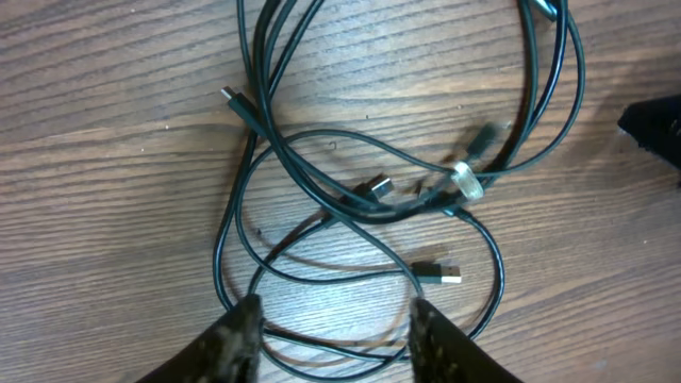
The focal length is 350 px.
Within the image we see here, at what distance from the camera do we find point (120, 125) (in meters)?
0.186

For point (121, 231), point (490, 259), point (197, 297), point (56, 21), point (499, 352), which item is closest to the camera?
point (56, 21)

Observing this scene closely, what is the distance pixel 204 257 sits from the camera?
0.713 ft

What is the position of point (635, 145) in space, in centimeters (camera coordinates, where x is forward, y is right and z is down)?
(23.3, 20.0, -3.2)

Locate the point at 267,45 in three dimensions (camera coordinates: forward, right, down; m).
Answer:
(0.178, -0.038, -0.076)

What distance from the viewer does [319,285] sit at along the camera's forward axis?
0.772 feet

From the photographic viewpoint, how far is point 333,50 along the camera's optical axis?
18.8cm

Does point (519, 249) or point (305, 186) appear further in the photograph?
point (519, 249)

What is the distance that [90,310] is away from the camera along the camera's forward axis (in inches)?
8.60

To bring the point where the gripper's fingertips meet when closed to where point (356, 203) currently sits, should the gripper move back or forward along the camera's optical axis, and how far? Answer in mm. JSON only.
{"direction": "forward", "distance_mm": 122}

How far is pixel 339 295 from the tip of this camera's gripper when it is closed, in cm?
14.9

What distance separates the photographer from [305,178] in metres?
0.203

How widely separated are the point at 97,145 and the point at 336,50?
0.463 ft

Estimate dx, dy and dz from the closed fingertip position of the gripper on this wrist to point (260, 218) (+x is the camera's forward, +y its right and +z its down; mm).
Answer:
(119, -49, -17)

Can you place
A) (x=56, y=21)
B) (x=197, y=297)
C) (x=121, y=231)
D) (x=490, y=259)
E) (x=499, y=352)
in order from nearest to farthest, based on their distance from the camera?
(x=56, y=21) → (x=121, y=231) → (x=197, y=297) → (x=490, y=259) → (x=499, y=352)

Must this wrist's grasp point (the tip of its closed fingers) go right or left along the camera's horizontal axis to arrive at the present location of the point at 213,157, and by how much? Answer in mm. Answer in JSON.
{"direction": "left", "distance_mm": 73}

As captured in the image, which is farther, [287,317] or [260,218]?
[287,317]

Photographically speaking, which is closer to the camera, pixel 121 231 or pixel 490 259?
pixel 121 231

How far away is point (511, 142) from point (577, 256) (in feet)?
0.367

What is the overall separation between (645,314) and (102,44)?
42.9 centimetres

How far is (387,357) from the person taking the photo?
0.263m

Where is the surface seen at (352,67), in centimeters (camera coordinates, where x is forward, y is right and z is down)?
(19.2, 0.6, -7.0)

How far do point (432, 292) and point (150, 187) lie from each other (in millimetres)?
198

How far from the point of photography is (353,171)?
212 millimetres

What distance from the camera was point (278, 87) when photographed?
191 mm

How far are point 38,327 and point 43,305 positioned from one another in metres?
0.017

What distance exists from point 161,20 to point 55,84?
0.064 m
